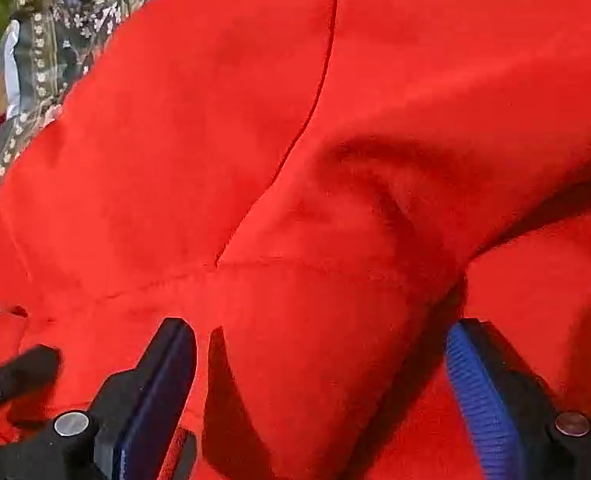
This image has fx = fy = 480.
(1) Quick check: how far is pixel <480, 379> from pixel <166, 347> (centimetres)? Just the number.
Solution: 6.7
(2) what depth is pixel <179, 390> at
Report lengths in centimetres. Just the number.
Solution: 10.3
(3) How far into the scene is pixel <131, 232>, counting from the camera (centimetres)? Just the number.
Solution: 18.6
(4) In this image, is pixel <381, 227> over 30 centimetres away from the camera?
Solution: no
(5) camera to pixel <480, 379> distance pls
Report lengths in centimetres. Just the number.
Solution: 8.8
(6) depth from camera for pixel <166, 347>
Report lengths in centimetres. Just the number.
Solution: 10.2
